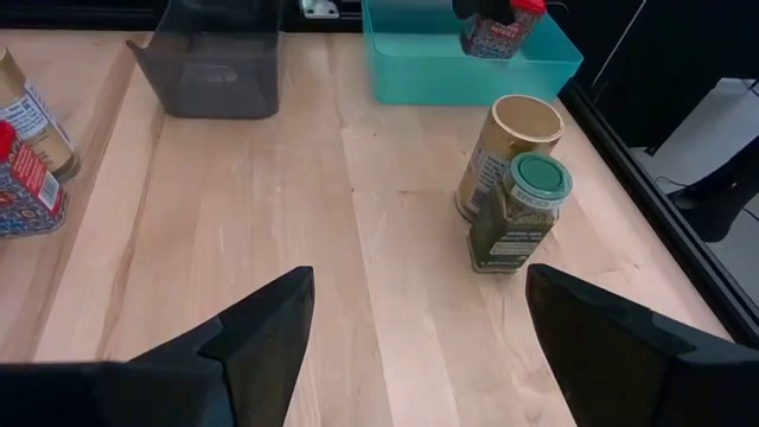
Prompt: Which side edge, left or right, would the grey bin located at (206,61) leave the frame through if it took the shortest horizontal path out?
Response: Left.

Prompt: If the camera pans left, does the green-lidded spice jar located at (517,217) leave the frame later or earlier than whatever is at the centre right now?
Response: Earlier.

